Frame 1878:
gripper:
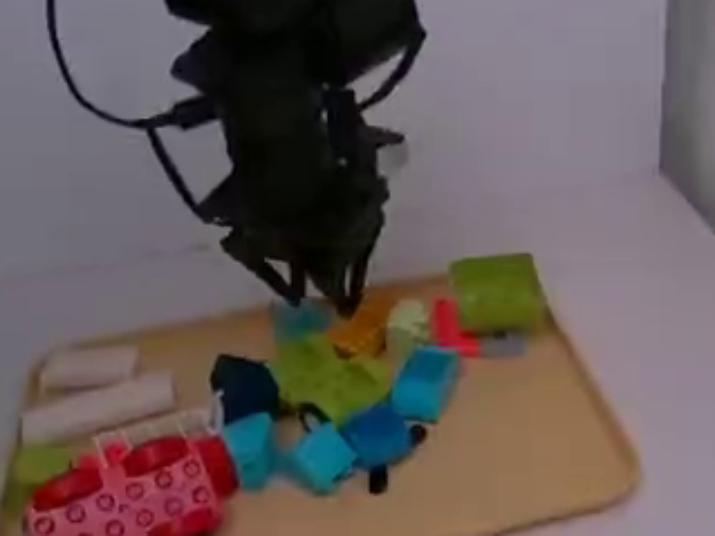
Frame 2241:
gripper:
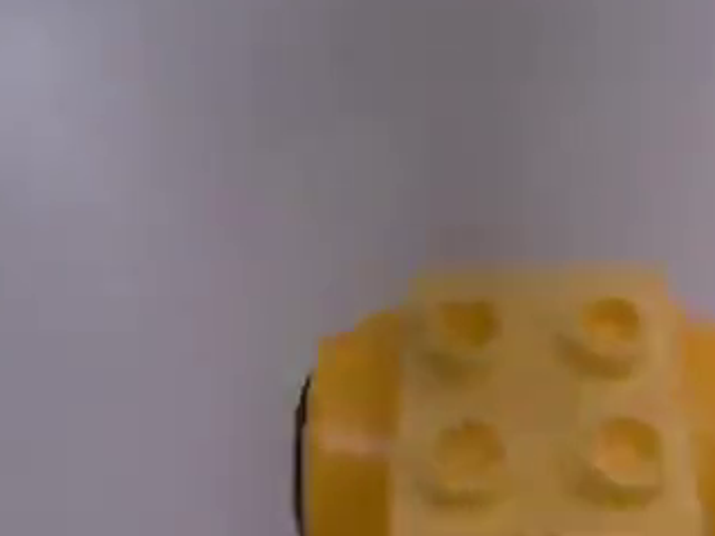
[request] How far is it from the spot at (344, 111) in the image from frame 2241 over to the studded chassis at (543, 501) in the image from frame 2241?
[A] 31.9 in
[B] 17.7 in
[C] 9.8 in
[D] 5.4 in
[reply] [D] 5.4 in
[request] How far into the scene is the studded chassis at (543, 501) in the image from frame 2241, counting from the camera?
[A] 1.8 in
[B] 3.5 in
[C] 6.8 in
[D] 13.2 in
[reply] [B] 3.5 in
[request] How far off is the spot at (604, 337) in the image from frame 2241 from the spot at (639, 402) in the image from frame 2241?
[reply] 0.4 in
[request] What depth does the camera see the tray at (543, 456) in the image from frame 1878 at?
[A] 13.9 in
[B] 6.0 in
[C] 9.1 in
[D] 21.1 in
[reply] [D] 21.1 in
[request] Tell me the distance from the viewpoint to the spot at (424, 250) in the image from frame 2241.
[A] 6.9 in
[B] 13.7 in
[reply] [A] 6.9 in
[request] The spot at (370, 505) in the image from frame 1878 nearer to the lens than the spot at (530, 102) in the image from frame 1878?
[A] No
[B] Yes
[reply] [B] Yes
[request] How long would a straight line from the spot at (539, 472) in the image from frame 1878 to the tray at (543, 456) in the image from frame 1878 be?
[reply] 0.5 in
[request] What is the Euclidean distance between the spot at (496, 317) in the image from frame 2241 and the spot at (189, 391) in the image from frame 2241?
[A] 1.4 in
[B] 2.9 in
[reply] [B] 2.9 in
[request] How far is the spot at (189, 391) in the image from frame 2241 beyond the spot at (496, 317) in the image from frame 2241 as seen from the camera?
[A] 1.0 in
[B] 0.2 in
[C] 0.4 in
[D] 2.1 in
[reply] [D] 2.1 in
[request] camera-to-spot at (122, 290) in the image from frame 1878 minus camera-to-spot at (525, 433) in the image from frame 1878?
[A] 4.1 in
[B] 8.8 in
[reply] [B] 8.8 in
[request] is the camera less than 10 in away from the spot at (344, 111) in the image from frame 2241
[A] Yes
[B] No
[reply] [A] Yes
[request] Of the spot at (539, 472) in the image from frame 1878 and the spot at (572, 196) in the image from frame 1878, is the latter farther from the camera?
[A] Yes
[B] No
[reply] [A] Yes
